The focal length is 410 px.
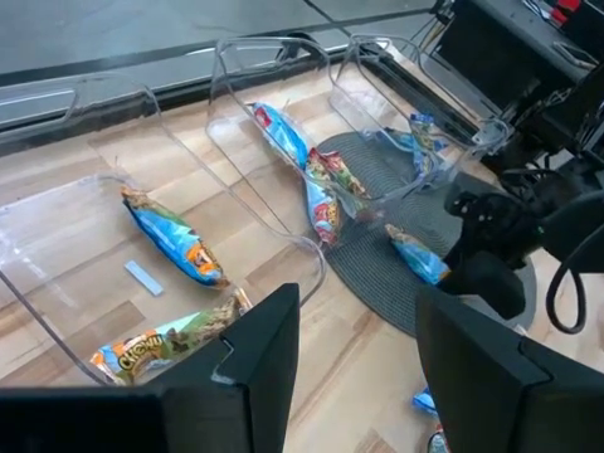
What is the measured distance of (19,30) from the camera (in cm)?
169.4

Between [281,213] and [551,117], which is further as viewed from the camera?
[551,117]

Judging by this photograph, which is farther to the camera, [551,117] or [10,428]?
[551,117]

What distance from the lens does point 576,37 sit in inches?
40.87

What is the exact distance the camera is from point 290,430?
315mm

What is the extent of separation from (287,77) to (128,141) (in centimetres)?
27.5

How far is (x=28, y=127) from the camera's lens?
1.319ft

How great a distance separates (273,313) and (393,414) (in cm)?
30.9

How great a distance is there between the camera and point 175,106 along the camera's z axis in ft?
1.645

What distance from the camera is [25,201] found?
0.366 meters

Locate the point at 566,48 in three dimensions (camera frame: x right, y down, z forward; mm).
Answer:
(659, -443, 979)

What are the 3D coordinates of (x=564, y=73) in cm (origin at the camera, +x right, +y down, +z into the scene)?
(61.6, -35.9, 92.4)

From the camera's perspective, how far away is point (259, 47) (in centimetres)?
62.0

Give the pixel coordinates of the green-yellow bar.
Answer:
(166, 342)

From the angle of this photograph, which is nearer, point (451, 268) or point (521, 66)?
point (451, 268)

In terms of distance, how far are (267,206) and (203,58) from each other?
26.1 cm

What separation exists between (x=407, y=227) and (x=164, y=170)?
28.6 centimetres

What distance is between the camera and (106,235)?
0.370m
